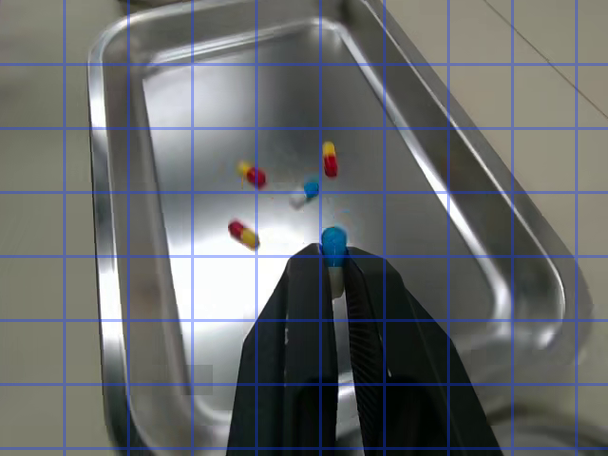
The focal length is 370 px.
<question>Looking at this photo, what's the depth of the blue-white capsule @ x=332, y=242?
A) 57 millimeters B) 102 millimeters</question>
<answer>B</answer>
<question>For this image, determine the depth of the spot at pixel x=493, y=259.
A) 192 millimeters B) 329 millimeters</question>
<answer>A</answer>
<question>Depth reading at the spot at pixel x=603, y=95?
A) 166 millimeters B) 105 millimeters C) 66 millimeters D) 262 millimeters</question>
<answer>D</answer>
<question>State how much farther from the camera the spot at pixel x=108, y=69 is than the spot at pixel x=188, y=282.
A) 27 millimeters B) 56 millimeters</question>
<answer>B</answer>
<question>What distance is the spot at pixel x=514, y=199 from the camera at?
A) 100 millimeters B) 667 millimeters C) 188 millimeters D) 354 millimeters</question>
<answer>C</answer>
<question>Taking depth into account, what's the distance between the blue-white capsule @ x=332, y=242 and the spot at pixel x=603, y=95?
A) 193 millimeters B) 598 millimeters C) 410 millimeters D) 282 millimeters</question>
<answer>D</answer>
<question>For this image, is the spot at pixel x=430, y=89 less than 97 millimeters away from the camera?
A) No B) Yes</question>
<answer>A</answer>
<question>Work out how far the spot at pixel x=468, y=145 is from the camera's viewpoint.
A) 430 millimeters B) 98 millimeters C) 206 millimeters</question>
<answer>C</answer>
